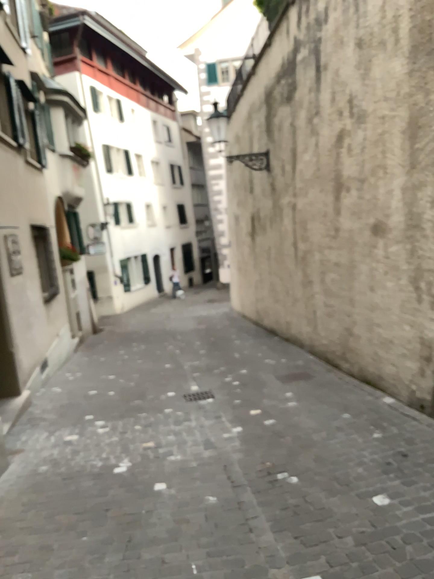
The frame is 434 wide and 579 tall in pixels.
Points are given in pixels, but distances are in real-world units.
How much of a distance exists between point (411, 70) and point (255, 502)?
11.5 ft

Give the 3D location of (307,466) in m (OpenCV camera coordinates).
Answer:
(0.64, 1.28, 3.53)

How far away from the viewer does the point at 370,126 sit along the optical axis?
4.53 m

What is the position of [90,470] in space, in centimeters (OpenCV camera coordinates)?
(-101, 145, 390)

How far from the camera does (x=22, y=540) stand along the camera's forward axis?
2.89 m

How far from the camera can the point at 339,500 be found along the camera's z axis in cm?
299

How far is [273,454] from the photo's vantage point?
12.6 feet

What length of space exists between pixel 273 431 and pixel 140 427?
55.5 inches

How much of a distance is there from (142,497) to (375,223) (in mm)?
3122

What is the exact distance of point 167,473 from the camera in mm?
3734

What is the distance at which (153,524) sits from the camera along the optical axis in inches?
117

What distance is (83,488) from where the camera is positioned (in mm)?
3562

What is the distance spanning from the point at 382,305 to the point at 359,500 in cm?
216

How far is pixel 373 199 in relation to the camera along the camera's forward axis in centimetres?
461

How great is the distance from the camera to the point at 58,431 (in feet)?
16.3

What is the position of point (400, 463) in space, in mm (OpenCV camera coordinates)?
(1243, 1199, 3346)
